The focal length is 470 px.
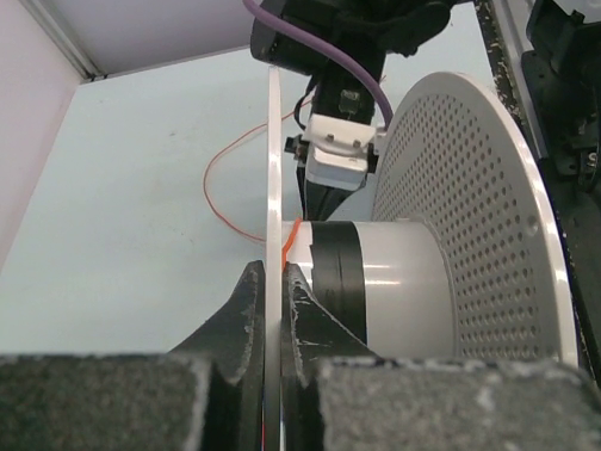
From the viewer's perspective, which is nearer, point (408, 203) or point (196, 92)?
point (408, 203)

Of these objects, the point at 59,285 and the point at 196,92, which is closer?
the point at 59,285

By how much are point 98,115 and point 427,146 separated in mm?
756

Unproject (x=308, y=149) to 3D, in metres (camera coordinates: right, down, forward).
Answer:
(0.006, -0.060, 0.367)

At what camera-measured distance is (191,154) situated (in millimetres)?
684

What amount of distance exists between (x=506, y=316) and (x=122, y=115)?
0.775 m

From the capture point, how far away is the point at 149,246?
0.611 m

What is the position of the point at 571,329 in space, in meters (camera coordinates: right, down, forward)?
(0.059, 0.023, 0.103)

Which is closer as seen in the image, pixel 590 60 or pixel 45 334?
pixel 590 60

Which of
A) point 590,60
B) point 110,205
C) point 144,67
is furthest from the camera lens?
point 144,67

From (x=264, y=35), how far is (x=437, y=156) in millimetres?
258

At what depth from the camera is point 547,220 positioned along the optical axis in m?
0.110

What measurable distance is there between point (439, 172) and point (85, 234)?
0.604 metres

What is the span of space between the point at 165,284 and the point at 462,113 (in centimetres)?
49.0

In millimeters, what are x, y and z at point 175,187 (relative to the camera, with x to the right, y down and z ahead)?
(-178, -54, 655)

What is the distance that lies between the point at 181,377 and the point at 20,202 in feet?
2.661

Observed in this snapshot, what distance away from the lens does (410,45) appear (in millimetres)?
382

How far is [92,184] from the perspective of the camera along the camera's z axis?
70.5 cm

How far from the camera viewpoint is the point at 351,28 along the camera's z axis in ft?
1.214

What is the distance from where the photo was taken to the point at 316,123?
34.6 centimetres

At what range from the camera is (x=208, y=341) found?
0.086m

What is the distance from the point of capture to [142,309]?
0.562 metres

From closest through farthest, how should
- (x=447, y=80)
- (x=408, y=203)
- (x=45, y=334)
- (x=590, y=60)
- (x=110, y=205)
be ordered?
1. (x=447, y=80)
2. (x=408, y=203)
3. (x=590, y=60)
4. (x=45, y=334)
5. (x=110, y=205)
